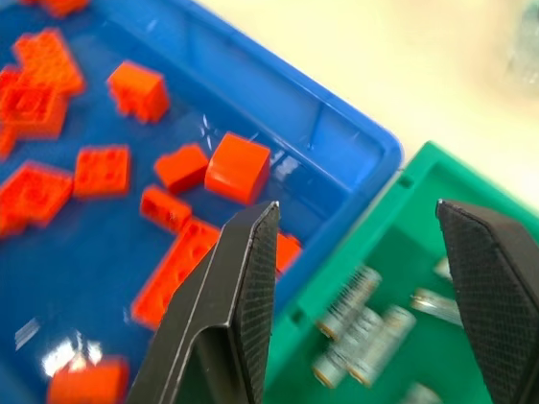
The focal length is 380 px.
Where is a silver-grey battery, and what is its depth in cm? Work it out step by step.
Position in the image: (331, 364)
Opposite edges: (320, 381), (373, 311)
Apparent size = √((373 − 320)² + (381 − 311)²) = 88 px
True size ≈ 4.7 cm
Depth = focal length × true size / apparent size = 380 × 4.7 / 88 = 20.3 cm
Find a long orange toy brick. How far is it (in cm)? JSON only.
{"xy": [92, 391], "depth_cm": 17.3}
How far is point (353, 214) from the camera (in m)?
0.196
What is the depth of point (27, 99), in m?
0.253
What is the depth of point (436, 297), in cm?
21.6
